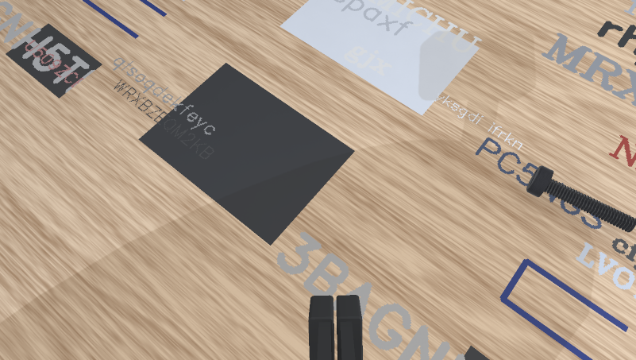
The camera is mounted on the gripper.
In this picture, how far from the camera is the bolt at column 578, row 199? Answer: It's 29.2 cm away.
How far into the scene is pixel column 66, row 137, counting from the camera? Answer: Around 33.0 cm.
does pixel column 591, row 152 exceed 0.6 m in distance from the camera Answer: no
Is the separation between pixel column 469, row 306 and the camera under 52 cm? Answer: yes
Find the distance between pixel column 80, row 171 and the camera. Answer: About 31.8 cm.
